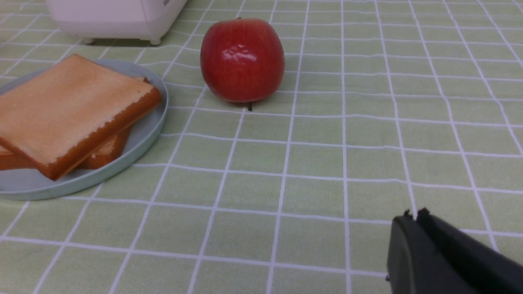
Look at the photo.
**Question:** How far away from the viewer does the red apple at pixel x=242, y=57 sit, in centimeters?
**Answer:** 31.6

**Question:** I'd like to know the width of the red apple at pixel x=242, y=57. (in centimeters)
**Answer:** 7.6

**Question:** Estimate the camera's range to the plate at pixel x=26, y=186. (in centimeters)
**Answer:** 29.7

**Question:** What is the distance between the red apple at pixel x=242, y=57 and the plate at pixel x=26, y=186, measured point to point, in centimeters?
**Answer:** 20.3

